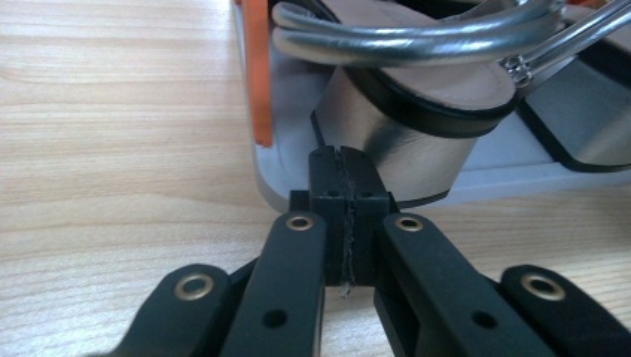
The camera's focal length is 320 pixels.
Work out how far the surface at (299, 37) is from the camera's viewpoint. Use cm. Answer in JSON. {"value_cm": 7}
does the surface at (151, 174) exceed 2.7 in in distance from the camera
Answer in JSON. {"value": true}
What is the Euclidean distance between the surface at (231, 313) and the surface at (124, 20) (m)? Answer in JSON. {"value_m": 0.19}
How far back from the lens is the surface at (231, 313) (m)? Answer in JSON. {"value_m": 0.06}
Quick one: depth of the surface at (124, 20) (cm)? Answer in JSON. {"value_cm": 18}
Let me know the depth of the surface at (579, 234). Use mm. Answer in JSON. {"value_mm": 152}
